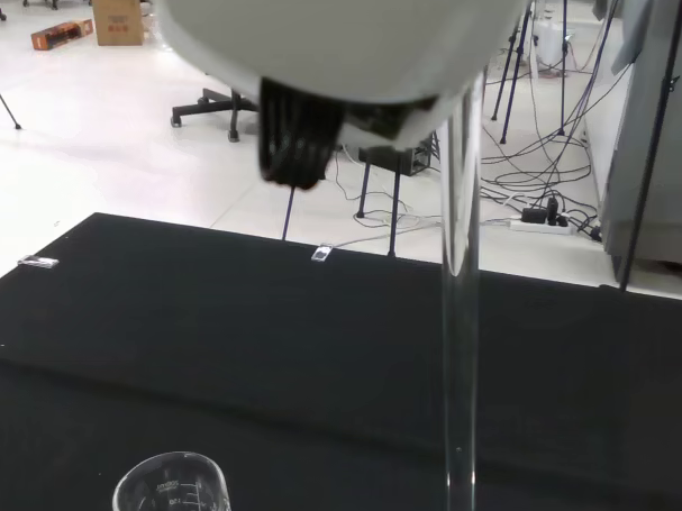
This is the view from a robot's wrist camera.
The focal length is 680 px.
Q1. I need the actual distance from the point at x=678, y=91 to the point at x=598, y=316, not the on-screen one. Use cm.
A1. About 159.2 cm.

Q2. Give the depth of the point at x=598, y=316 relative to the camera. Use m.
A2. About 0.791 m.

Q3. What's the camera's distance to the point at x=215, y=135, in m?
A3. About 3.495 m.

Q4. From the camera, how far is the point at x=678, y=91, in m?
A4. About 2.091 m.

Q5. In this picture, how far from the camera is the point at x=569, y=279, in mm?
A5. About 2421 mm.

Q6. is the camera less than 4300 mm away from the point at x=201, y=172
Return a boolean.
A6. True

